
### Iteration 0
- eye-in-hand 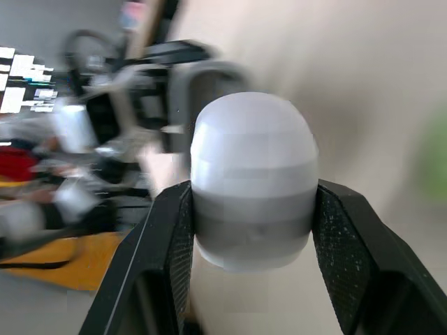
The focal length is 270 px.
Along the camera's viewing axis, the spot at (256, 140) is eight centimetres out.
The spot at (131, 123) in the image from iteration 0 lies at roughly twenty-one centimetres from the camera.

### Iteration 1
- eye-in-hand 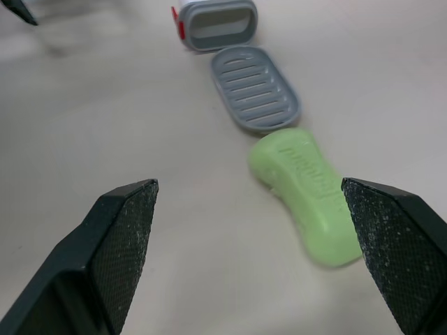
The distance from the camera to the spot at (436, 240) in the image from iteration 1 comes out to six centimetres.

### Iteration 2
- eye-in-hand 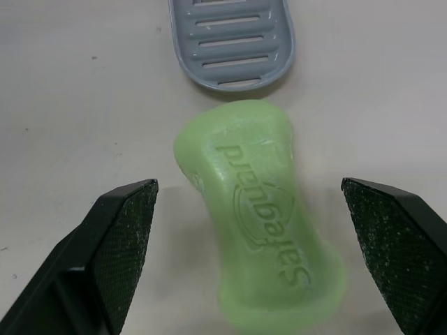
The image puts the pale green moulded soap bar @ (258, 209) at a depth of nine centimetres.
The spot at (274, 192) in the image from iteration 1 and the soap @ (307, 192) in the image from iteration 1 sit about two centimetres from each other.

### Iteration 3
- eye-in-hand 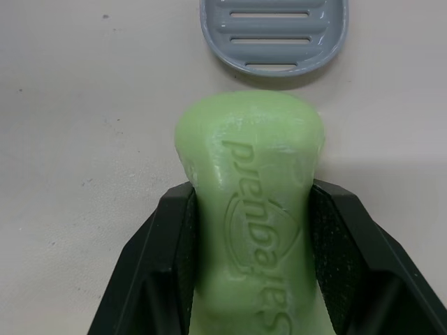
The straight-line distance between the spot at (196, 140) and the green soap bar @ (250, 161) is two centimetres.
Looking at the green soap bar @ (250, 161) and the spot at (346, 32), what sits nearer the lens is the green soap bar @ (250, 161).
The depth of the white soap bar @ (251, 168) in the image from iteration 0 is eight centimetres.

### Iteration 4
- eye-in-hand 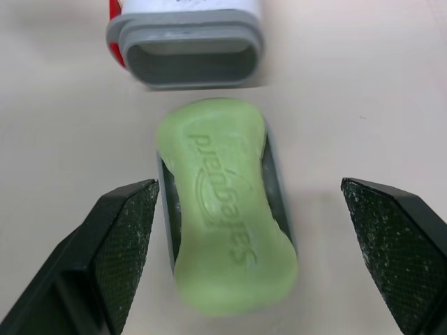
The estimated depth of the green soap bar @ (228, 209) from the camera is ten centimetres.
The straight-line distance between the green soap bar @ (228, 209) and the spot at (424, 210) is six centimetres.
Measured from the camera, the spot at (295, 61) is fourteen centimetres away.
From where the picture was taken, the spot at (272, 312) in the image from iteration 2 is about eight centimetres away.
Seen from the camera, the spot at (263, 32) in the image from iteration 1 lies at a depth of twenty-six centimetres.

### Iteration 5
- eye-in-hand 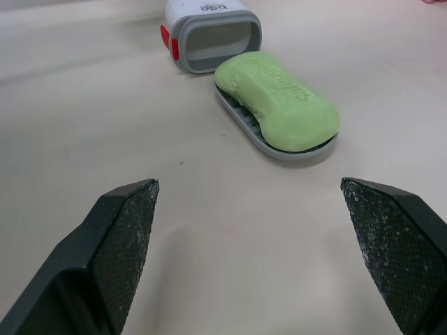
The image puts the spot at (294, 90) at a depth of sixteen centimetres.
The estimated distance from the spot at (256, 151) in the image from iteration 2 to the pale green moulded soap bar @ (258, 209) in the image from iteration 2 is two centimetres.
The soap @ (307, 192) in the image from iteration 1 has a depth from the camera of fourteen centimetres.
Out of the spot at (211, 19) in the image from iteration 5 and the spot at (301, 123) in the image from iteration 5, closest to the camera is the spot at (301, 123) in the image from iteration 5.
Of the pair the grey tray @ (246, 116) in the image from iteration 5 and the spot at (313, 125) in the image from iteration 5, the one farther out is the grey tray @ (246, 116) in the image from iteration 5.
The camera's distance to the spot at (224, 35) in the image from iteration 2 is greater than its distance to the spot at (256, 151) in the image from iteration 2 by three centimetres.
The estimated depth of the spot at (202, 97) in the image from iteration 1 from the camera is twenty-two centimetres.
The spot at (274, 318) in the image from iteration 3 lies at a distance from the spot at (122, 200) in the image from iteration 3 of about seven centimetres.
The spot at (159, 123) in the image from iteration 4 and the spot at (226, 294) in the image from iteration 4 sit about nine centimetres from each other.
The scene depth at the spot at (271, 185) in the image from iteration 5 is fifteen centimetres.
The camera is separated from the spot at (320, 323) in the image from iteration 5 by ten centimetres.
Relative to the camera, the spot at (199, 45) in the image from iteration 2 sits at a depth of thirteen centimetres.
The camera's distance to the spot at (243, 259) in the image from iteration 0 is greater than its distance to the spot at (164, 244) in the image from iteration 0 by three centimetres.
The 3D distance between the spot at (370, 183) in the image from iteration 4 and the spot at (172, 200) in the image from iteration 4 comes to eight centimetres.
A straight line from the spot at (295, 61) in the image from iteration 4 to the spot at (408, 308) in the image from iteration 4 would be twelve centimetres long.
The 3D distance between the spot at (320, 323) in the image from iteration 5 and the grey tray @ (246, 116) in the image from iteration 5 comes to twelve centimetres.
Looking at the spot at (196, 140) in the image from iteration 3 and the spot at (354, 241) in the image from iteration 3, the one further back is the spot at (196, 140) in the image from iteration 3.
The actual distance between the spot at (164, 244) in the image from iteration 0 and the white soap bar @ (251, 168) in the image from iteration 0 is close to three centimetres.
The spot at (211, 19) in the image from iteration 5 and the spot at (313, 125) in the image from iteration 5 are eleven centimetres apart.
